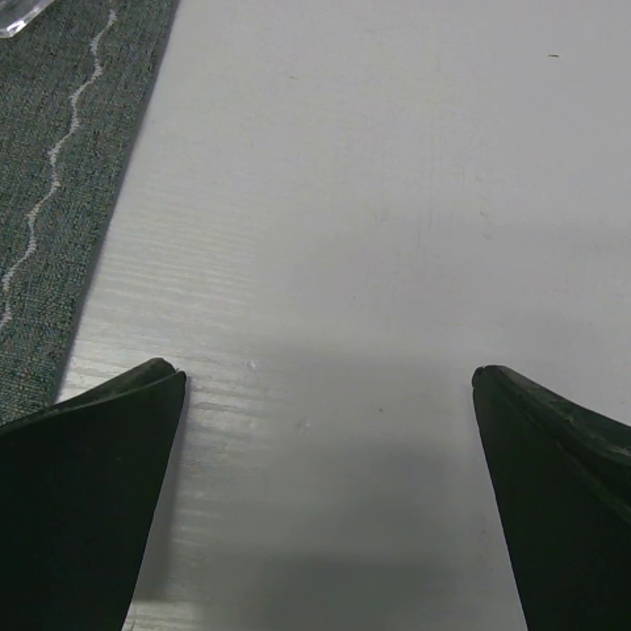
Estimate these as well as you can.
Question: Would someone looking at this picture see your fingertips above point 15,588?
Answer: Yes.

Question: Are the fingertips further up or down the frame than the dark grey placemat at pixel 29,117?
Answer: The fingertips are further down in the frame.

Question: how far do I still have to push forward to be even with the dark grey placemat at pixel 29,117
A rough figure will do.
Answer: Approximately 8 centimeters.

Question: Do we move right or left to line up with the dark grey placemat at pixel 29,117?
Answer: For the dark grey placemat at pixel 29,117, it's left.

